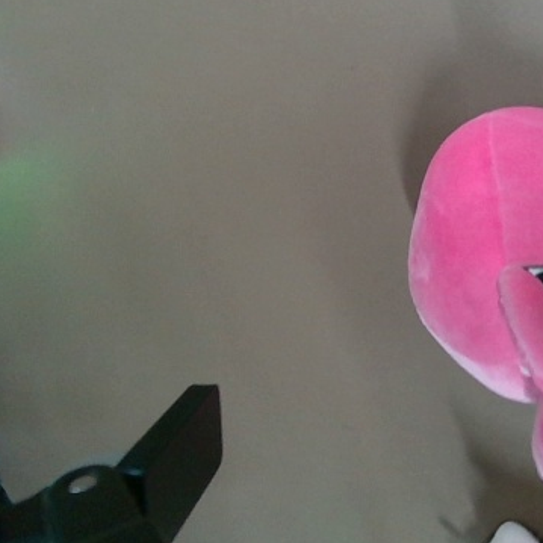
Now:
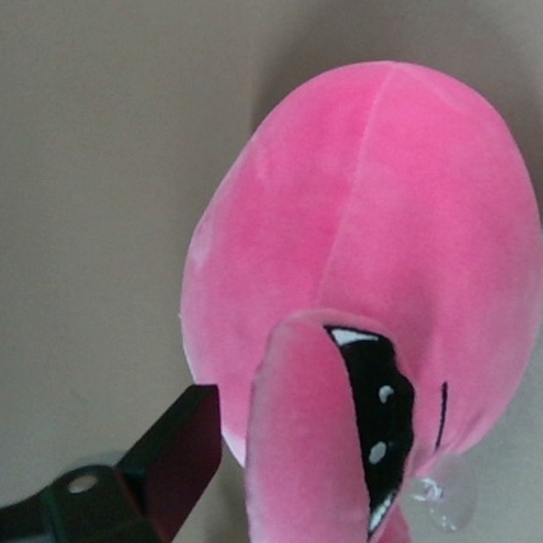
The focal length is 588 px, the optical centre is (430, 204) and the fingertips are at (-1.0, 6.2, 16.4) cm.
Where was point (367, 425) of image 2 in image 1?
out of view
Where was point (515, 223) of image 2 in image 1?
out of view
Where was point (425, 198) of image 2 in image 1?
out of view
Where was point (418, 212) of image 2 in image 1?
out of view
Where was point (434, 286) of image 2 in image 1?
out of view
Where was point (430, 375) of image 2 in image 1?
out of view
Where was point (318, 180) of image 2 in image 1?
[478, 200]
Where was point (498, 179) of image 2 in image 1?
out of view
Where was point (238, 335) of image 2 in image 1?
[469, 304]
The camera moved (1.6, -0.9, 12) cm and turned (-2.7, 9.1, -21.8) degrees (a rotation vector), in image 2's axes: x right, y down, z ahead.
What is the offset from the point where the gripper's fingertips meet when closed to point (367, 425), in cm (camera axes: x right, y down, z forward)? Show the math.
In image 1: out of view, so can't triangulate
Depth by eye: about 14.2 cm
Right of the camera = (x - centre x) * depth / focal length = (367 - 430) * 14.2 / 588 = -1.5 cm
Down from the camera = (y - centre y) * depth / focal length = (425 - 204) * 14.2 / 588 = 5.3 cm
From the fingertips = (right, down, depth) - fingertips = (-1.5, 5.3, 14.2) - (-1.0, 6.2, 16.4) = (-0.5, -0.9, -2.2) cm
Between the fingers? maybe
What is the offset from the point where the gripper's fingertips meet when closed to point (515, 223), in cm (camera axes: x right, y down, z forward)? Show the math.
In image 1: out of view, so can't triangulate
Depth by eye: about 20.1 cm
Right of the camera = (x - centre x) * depth / focal length = (515 - 430) * 20.1 / 588 = 2.9 cm
Down from the camera = (y - centre y) * depth / focal length = (223 - 204) * 20.1 / 588 = 0.6 cm
From the fingertips = (right, down, depth) - fingertips = (2.9, 0.6, 20.1) - (-1.0, 6.2, 16.4) = (3.9, -5.6, 3.7) cm
Between the fingers? no
